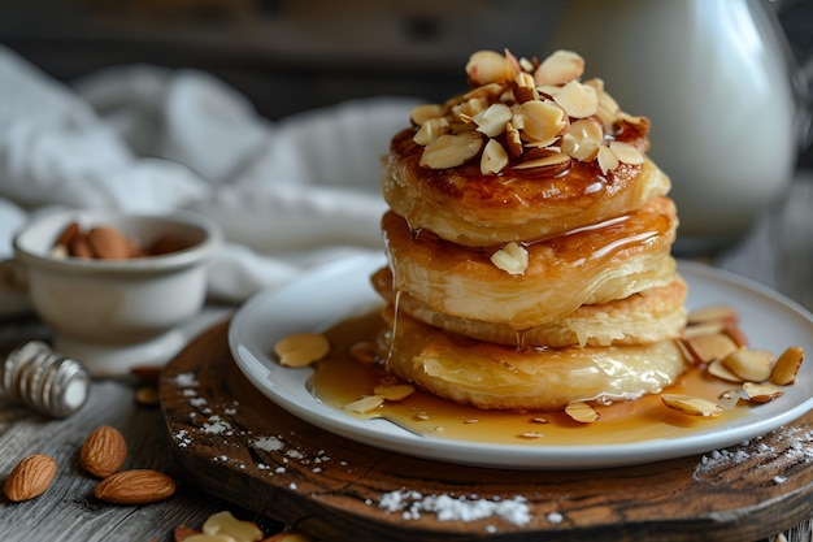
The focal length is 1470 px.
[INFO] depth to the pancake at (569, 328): 42.7 centimeters.
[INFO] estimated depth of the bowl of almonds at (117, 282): 49.2 centimeters.
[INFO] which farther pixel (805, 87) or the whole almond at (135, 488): Pixel (805, 87).
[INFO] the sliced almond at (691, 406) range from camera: 41.3 centimeters.
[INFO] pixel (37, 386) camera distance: 45.9 centimeters.
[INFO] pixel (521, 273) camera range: 41.1 centimeters.
